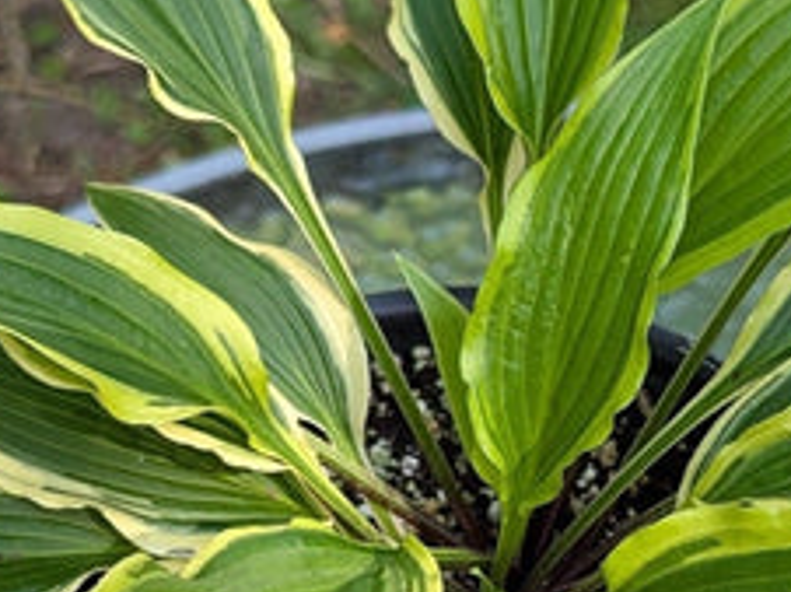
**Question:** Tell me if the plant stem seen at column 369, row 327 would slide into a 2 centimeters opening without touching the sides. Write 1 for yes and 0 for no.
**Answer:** 1

